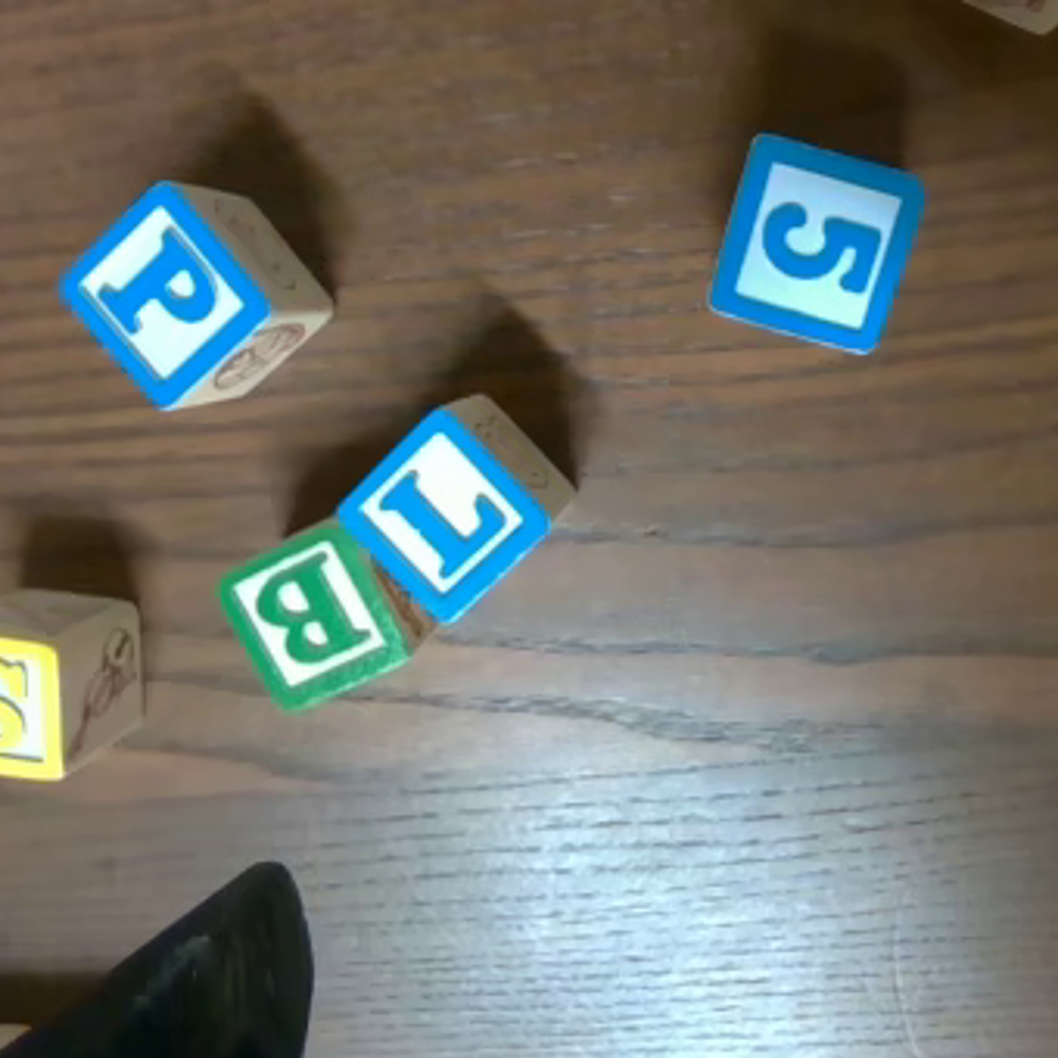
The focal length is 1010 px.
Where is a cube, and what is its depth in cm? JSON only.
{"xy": [194, 297], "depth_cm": 17.9}
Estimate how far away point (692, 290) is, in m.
0.20
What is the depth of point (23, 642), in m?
0.20
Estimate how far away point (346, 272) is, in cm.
20.6
